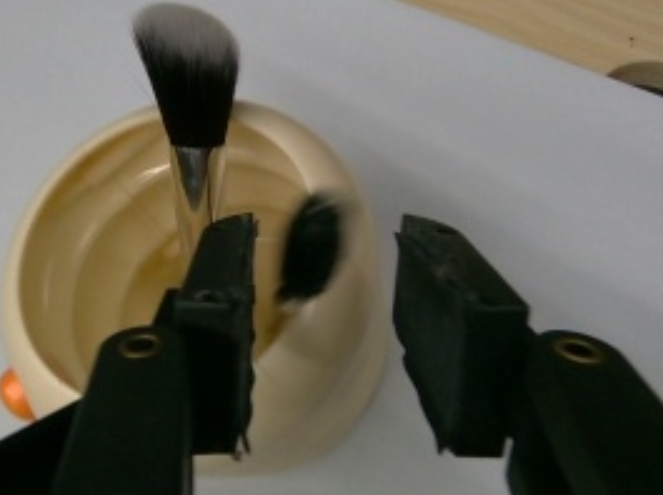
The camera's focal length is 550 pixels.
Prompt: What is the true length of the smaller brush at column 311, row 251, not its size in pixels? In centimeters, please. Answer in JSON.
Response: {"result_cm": 2.6}

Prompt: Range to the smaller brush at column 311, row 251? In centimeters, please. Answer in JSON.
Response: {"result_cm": 12.0}

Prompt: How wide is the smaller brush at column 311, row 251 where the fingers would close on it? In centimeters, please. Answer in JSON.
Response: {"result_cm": 1.3}

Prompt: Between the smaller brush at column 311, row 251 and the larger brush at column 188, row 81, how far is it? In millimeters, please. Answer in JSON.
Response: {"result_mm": 50}

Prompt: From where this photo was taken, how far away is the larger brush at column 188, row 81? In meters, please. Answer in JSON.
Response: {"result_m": 0.130}

